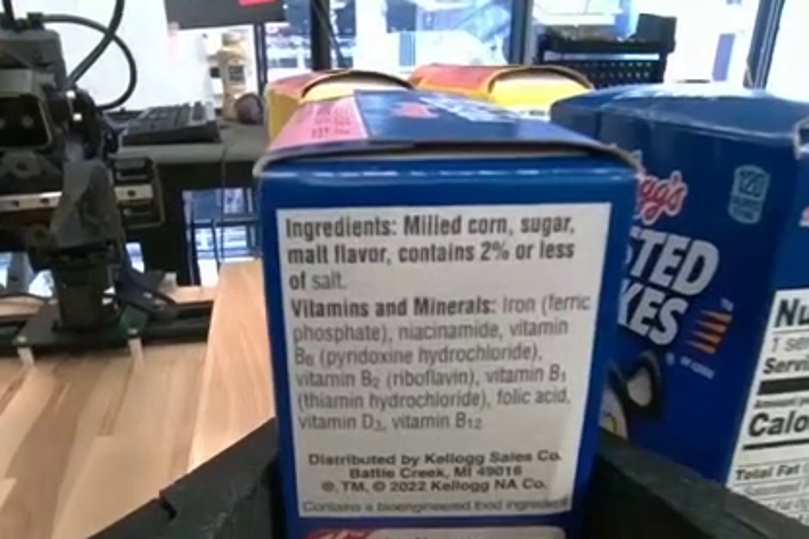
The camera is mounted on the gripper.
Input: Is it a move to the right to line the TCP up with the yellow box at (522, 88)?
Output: Yes.
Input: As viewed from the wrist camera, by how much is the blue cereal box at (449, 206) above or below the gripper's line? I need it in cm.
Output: 4.5 cm up.
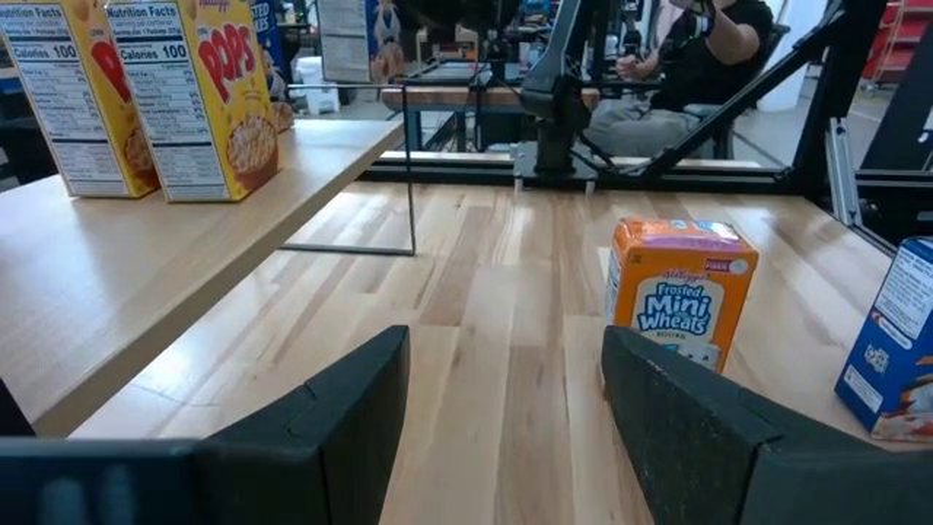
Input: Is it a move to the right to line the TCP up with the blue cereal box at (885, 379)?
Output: Yes.
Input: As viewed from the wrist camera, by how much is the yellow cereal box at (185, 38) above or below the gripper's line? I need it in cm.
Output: 8.2 cm up.
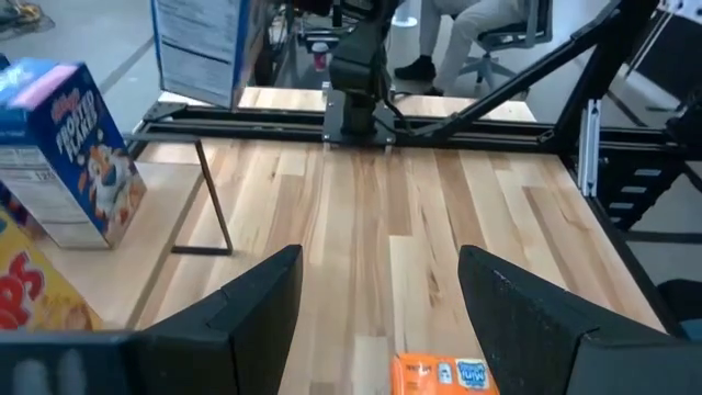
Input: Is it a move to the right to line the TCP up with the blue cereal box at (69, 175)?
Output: No.
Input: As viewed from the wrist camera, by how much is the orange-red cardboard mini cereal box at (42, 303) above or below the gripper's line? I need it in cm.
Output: 5.9 cm down.
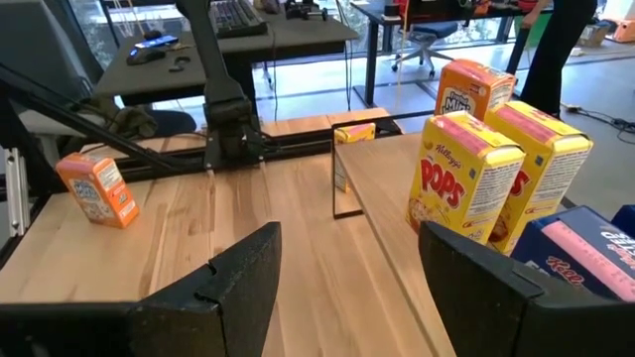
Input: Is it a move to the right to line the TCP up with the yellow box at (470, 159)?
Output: Yes.
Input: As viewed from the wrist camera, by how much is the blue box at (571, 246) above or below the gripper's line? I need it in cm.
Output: 3.5 cm down.
